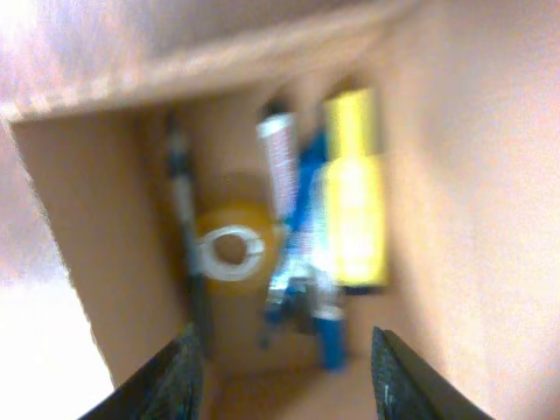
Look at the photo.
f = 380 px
### Guess how far the spot at pixel (491, 265) is from the lens. Give it in millimetres.
It's about 237 millimetres away.

### From the spot at pixel (432, 391), how far is the spot at pixel (413, 312)? Give it in millimetres.
That's roughly 199 millimetres.

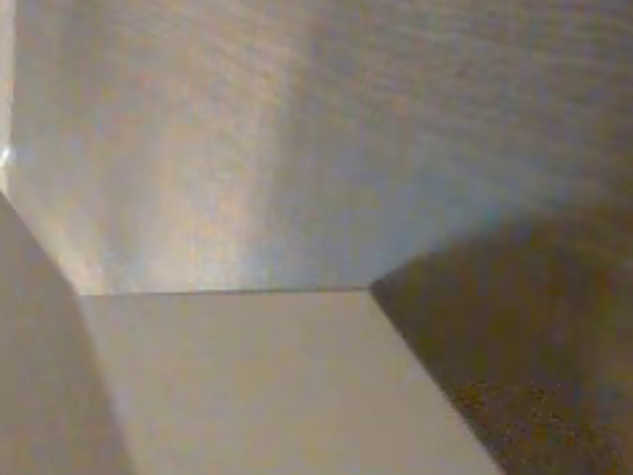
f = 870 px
### Guess how far the spot at pixel (272, 6) is from the lens. Give it in millimetres.
It's about 365 millimetres away.

### From the spot at pixel (317, 81), how far is the spot at pixel (199, 256)? Give it in millimetres.
That's roughly 142 millimetres.

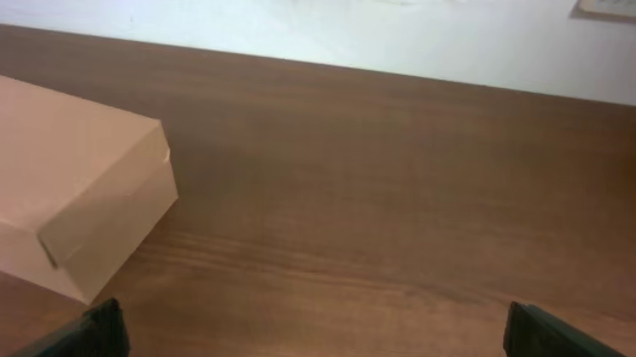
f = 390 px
### Guess how far the spot at pixel (9, 128) is from the lens. Give it in millimetres.
It's about 316 millimetres away.

### From the spot at pixel (299, 353), how far is the spot at pixel (164, 191)? Give it in millimetres.
That's roughly 200 millimetres.

